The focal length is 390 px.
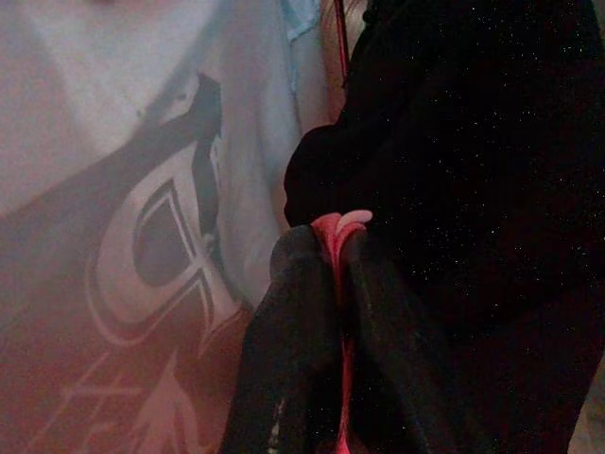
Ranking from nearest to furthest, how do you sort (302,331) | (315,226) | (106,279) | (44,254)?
(302,331), (315,226), (44,254), (106,279)

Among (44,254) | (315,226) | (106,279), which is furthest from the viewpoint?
(106,279)

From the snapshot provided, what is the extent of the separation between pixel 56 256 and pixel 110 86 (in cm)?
5.9

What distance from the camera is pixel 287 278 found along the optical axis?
7.1 centimetres

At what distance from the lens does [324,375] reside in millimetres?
58

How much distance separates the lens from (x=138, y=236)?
0.510 feet

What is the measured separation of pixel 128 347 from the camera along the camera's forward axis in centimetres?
15.7

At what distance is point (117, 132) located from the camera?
0.135 meters

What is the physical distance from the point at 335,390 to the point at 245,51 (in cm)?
21.6

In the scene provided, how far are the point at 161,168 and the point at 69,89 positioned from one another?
0.174 ft

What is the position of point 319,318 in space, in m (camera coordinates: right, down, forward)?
(0.002, 0.015, 0.063)

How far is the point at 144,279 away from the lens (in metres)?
0.162

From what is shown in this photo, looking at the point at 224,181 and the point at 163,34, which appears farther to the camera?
the point at 224,181

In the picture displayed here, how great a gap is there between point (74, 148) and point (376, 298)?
4.18 inches

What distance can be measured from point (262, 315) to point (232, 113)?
0.581 ft

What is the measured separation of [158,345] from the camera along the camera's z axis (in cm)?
17.7

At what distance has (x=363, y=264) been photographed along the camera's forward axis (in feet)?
0.235

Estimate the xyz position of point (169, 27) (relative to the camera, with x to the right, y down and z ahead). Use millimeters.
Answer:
(-54, -81, 154)

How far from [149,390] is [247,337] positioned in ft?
0.444

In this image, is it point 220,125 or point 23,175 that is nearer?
point 23,175

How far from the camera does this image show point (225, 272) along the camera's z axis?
0.234 m

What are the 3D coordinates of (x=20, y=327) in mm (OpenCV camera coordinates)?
(-82, 28, 112)

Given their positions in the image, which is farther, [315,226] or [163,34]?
[163,34]
